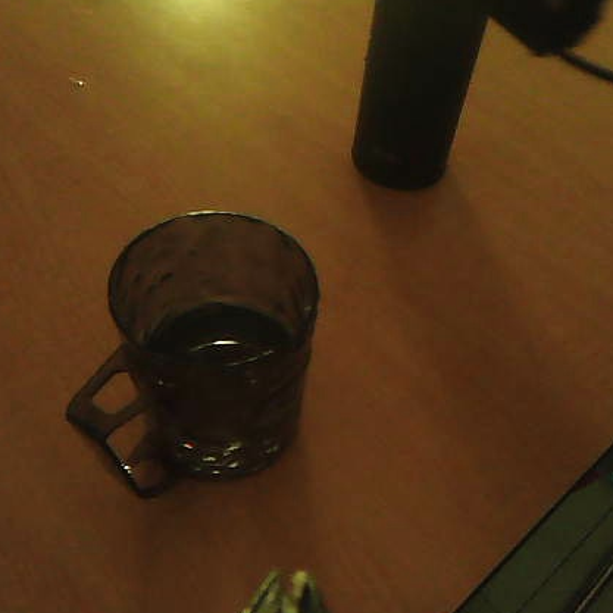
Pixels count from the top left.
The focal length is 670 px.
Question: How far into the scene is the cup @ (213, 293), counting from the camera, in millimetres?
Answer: 305 millimetres.

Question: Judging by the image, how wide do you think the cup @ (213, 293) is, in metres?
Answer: 0.08 metres.

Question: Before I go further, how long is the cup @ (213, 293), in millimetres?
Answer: 129 millimetres.

